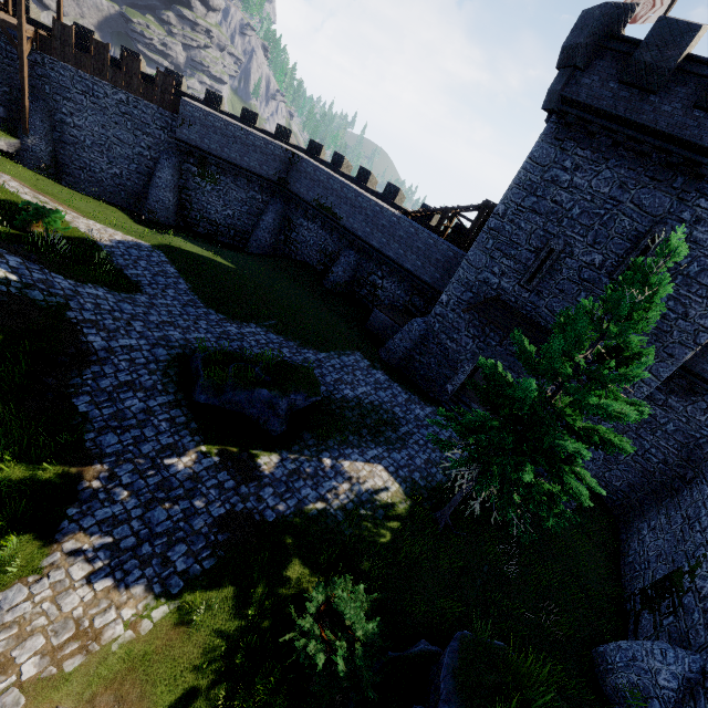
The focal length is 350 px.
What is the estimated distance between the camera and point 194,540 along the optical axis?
895cm

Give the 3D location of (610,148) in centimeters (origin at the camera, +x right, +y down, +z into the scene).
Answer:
(998, -799, 1379)

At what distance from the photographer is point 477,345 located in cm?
1842

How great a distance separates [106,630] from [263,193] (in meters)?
28.5

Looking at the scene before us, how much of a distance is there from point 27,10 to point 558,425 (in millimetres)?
40624

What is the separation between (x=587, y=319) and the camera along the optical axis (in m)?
8.06

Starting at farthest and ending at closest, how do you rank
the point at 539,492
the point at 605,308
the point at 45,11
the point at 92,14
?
1. the point at 92,14
2. the point at 45,11
3. the point at 539,492
4. the point at 605,308

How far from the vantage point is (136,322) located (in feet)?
44.8

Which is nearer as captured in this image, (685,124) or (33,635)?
(33,635)

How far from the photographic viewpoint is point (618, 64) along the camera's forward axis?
1292 centimetres

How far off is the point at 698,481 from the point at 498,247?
1370 cm

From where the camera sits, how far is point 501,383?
10.5 m

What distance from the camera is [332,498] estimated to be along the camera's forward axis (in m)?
11.6

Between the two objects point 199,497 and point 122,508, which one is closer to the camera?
point 122,508

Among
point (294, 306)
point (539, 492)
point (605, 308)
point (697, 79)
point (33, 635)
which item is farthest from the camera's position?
point (294, 306)

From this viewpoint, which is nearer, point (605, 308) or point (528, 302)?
point (605, 308)

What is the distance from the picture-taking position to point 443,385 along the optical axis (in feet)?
64.8

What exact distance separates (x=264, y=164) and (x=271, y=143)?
1.54 m

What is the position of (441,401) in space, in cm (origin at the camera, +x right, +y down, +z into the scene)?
(496, 265, 1995)

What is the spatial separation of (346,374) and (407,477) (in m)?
6.05

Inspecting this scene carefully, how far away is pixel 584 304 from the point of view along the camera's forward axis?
361 inches

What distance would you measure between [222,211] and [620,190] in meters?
26.7

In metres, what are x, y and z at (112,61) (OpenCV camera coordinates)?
(-17.74, -21.48, 25.98)
